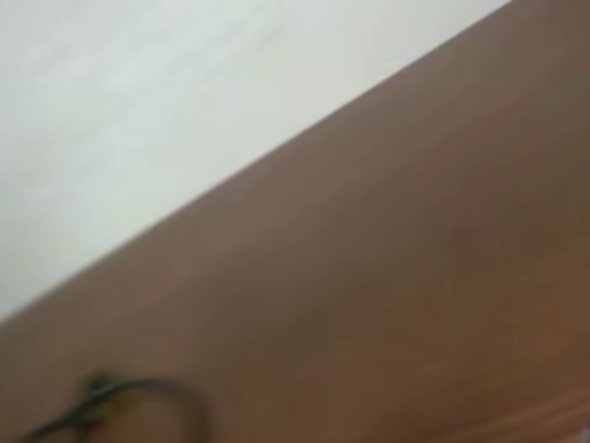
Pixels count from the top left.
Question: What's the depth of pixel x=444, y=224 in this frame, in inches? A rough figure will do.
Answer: 16 in

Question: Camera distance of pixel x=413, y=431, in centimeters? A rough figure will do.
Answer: 31 cm

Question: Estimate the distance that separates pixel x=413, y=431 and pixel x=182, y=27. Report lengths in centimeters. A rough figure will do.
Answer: 42 cm

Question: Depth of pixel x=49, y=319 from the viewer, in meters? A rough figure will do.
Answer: 0.70 m

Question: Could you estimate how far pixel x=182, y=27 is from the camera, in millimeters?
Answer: 590 mm

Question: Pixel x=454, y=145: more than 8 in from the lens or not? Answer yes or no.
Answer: yes

